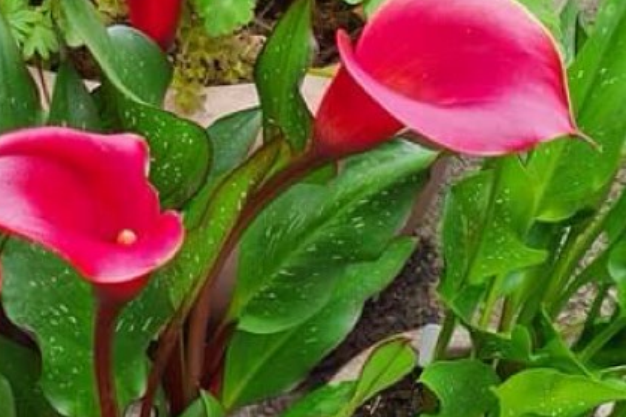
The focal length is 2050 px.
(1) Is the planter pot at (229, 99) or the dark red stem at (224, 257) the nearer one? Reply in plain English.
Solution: Of the planter pot at (229, 99) and the dark red stem at (224, 257), nearest the camera position is the dark red stem.
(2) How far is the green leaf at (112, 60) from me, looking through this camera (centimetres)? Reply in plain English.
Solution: From where the picture was taken, the green leaf at (112, 60) is about 97.0cm away.
